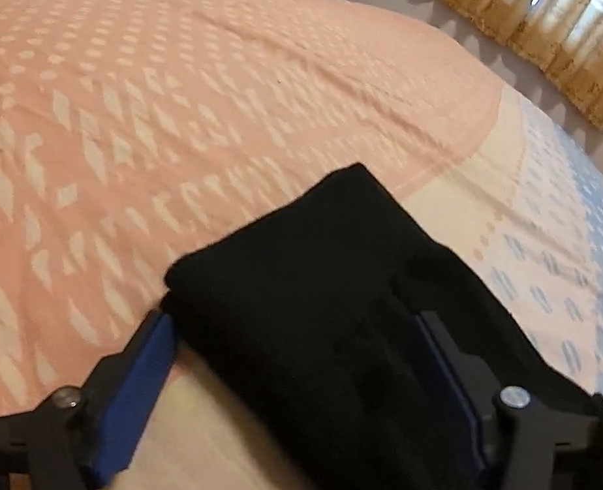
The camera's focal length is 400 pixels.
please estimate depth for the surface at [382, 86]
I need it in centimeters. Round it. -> Around 39 cm.
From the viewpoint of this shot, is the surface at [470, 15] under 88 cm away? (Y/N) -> N
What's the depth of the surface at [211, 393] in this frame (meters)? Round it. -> About 0.11 m from the camera.
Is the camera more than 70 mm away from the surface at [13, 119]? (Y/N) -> Y
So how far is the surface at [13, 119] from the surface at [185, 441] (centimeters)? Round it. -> Around 15 cm, point to point.
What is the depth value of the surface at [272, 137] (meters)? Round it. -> Its depth is about 0.22 m.
